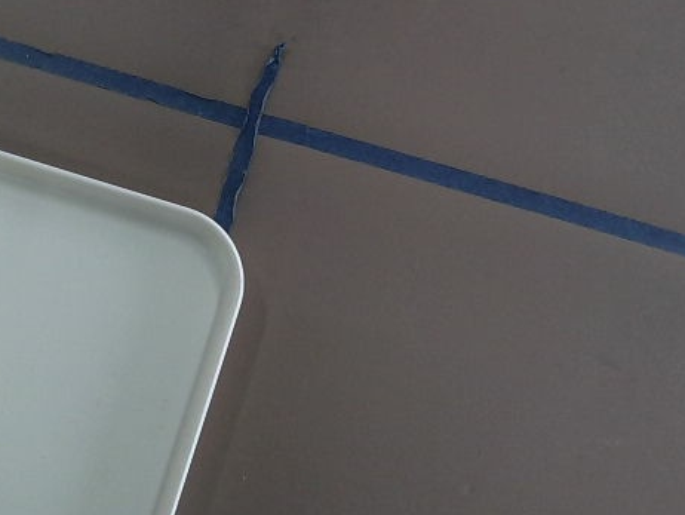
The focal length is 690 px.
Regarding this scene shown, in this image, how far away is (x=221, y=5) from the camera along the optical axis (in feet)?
1.065

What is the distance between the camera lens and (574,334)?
328 mm

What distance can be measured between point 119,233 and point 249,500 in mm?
135

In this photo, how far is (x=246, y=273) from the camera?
316mm

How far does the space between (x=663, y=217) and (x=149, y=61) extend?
0.832 feet

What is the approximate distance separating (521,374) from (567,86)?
0.138 meters

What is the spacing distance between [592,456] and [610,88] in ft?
0.569

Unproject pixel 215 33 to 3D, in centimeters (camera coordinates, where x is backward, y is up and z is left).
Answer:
(-32.3, 10.6, 6.0)

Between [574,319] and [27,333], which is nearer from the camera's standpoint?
[27,333]

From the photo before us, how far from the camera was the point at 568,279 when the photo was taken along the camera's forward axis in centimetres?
33.0

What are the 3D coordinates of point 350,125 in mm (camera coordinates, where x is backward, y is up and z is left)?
(-326, 62, -4)

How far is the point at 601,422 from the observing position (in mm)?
326

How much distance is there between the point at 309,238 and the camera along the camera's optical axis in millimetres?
320

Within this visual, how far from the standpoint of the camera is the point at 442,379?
321mm

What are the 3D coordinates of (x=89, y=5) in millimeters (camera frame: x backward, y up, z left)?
(-319, 119, 119)

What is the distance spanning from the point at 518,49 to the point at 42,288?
9.81 inches

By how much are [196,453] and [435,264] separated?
0.139 m

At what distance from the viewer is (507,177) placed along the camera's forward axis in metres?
0.331

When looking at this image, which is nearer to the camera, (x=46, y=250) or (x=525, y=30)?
(x=46, y=250)

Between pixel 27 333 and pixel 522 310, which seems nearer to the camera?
pixel 27 333

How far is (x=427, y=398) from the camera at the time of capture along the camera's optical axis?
1.050ft
